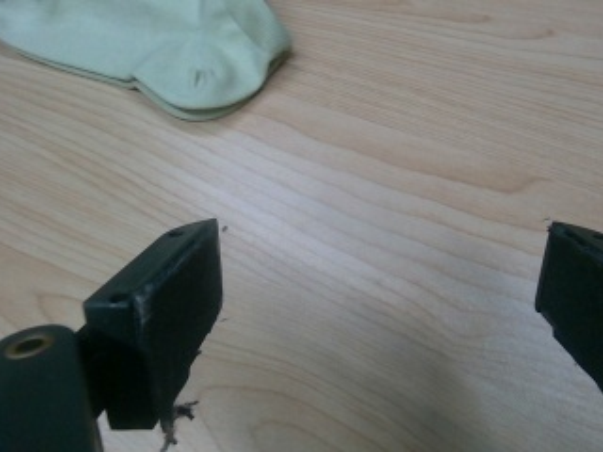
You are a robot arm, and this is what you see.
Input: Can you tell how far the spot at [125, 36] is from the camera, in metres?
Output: The distance from the camera to the spot at [125, 36] is 0.240 metres.
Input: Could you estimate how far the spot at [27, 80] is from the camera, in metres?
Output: From where the picture was taken, the spot at [27, 80] is about 0.236 metres away.
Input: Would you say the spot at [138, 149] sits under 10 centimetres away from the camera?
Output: Nope
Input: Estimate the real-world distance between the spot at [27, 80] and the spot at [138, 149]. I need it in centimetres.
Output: The estimated distance from the spot at [138, 149] to the spot at [27, 80] is 9.4 centimetres.
